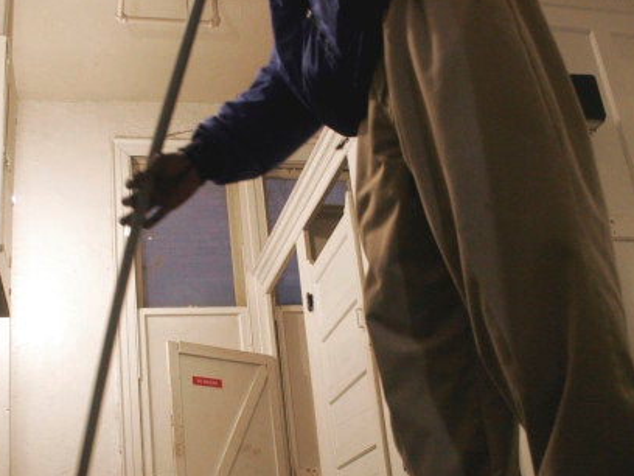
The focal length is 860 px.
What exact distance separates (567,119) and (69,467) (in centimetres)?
424

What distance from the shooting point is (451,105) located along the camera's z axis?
913 millimetres

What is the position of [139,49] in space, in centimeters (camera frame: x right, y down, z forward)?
(-112, -119, 536)

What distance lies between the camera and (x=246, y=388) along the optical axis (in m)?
4.84

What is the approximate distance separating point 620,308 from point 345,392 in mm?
2852

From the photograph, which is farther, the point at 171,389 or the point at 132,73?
the point at 132,73

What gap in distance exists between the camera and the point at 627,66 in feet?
11.7

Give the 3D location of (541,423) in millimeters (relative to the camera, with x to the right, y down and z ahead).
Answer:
(199, 165, 779)

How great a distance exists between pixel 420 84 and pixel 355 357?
2612mm

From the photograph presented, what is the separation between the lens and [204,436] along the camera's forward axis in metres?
4.56

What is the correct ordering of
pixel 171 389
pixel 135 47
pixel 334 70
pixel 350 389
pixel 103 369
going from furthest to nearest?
pixel 135 47, pixel 171 389, pixel 350 389, pixel 334 70, pixel 103 369

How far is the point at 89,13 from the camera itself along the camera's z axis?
5.04 metres

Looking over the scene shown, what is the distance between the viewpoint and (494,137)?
88 centimetres

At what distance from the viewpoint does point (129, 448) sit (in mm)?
4801

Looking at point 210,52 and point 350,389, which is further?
point 210,52

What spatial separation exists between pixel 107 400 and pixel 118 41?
7.19ft

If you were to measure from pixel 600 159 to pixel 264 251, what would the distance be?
235 centimetres

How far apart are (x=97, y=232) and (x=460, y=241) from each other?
15.3 ft

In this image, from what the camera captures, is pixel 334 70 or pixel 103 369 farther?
pixel 334 70

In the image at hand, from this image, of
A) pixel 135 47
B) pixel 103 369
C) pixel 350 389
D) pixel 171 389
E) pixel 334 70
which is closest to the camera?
pixel 103 369

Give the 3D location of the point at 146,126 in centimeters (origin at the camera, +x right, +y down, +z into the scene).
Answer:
(-114, -74, 570)

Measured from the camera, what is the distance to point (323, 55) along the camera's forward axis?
1.12 m

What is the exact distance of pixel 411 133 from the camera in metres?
0.98
